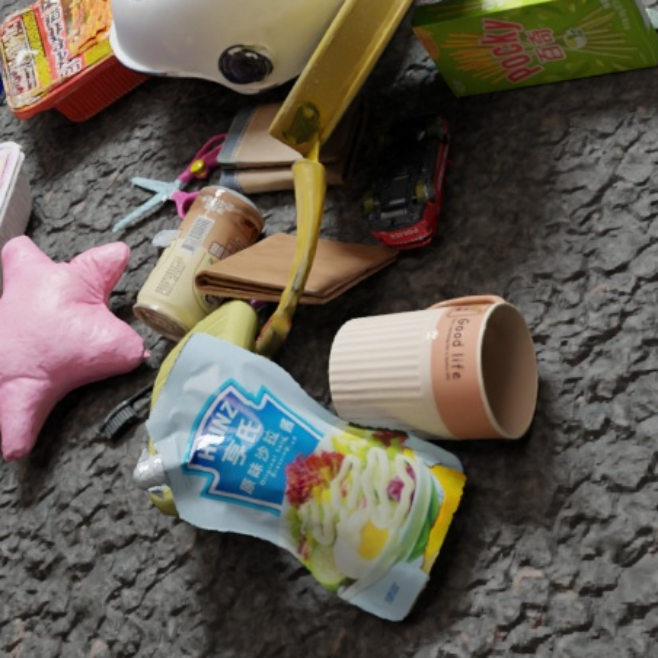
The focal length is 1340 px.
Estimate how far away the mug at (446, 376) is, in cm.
84.8
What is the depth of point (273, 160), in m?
1.067
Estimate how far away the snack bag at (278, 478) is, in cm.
80.8
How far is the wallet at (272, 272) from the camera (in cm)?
96.5
